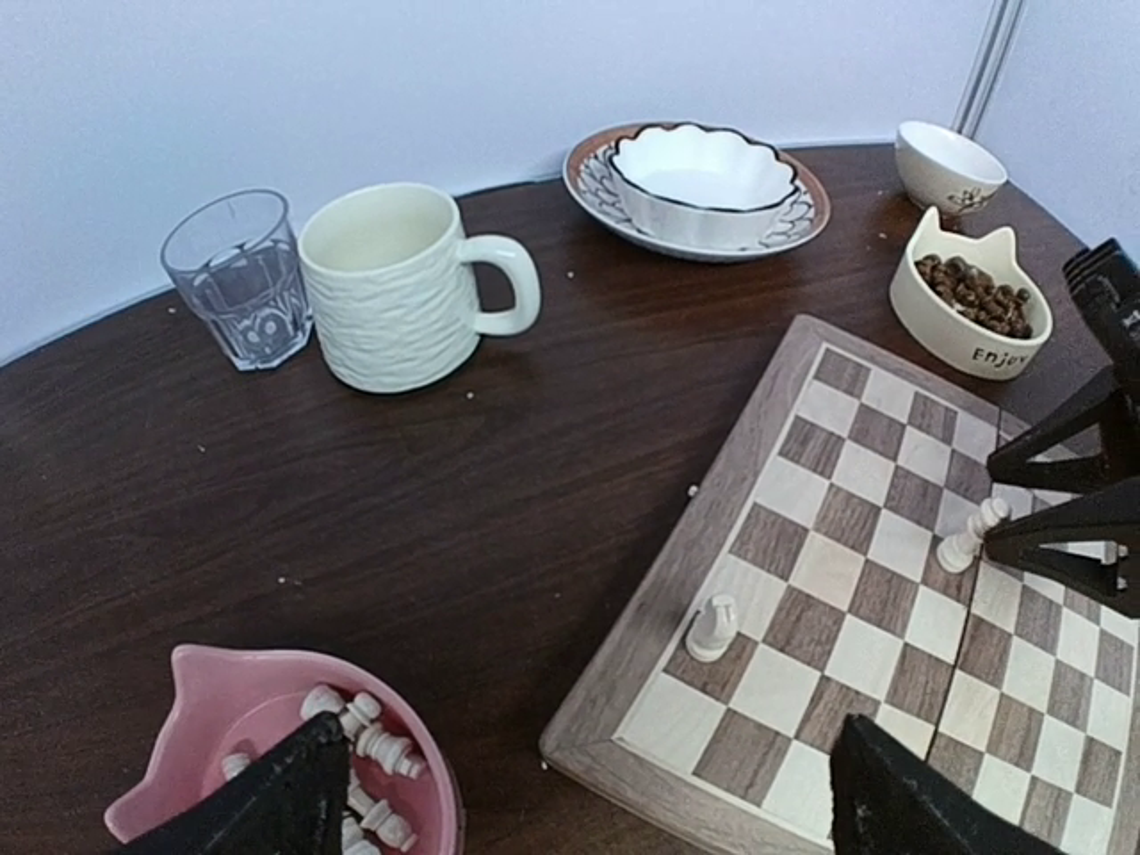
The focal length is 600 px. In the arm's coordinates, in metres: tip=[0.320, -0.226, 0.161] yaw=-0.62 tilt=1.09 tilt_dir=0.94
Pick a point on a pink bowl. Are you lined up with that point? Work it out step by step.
Pink bowl: pixel (187, 722)
Where the gripper would land, going straight down: (582, 808)
Error right in the image ≈ -0.158 m
Error up in the image ≈ 0.010 m
Image right, in the arm's axes = (cos(yaw), sin(yaw)) = (cos(-0.62), sin(-0.62)) = (0.814, -0.581)
Image up, in the arm's axes = (-sin(yaw), cos(yaw)) = (0.581, 0.814)
Move = error right × image right + error up × image up = -0.158 × (0.814, -0.581) + 0.010 × (0.581, 0.814) = (-0.123, 0.100) m
New position = tip + move = (0.320, -0.226) + (-0.123, 0.100) = (0.197, -0.126) m
Length of the move = √((-0.123)² + 0.100²) = 0.159 m
Lined up (within 0.02 m)? 0.159 ≥ 0.02, so no
